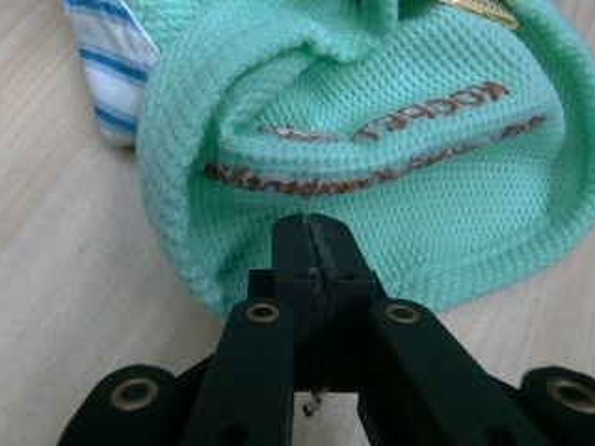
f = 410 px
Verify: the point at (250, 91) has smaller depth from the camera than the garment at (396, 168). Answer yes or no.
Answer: yes
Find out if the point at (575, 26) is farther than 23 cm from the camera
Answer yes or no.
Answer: no
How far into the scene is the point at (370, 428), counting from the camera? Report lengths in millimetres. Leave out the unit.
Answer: 72
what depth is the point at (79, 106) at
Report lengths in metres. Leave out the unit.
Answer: 0.118
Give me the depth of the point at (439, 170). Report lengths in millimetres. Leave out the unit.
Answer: 108
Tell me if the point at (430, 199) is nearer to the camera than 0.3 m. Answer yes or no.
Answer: yes
